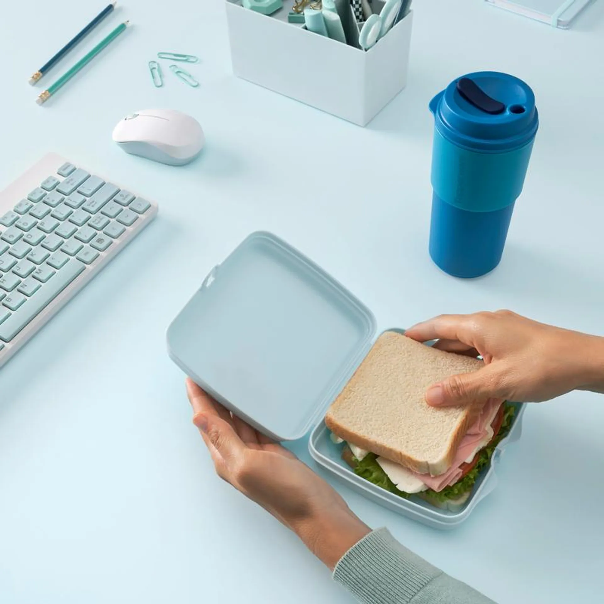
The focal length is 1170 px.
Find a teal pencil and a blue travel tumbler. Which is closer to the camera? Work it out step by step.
Teal pencil: pixel (80, 63), depth ~ 135.1 cm
Blue travel tumbler: pixel (478, 167), depth ~ 98.2 cm
Compare the depths: 98.2 < 135.1
Closer to the camera: blue travel tumbler
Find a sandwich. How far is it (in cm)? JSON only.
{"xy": [415, 426], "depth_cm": 95.6}
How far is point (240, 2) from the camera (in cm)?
127.1
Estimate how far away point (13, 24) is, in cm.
143.0
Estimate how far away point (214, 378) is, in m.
0.966
